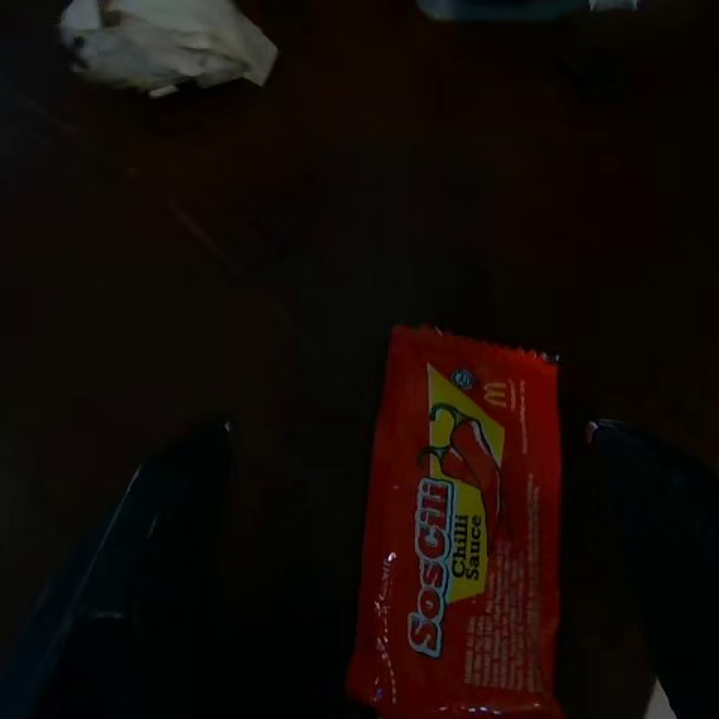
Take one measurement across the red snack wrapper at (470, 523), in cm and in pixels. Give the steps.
Physical span ≈ 4.1 cm
Edges: (367, 523), (557, 523)
Span in the image = 557 − 367 = 190 px
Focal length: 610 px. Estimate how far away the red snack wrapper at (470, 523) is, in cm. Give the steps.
Depth = focal length × physical span ÷ span in the image = 610 × 4.1 ÷ 190 = 13.2 cm
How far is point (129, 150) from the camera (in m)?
0.185
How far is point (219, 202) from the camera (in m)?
0.173
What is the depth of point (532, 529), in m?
0.128
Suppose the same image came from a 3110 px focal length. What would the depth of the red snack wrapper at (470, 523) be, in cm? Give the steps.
Depth = focal length × physical span ÷ span in the image = 3110 × 4.1 ÷ 190 = 67.1 cm
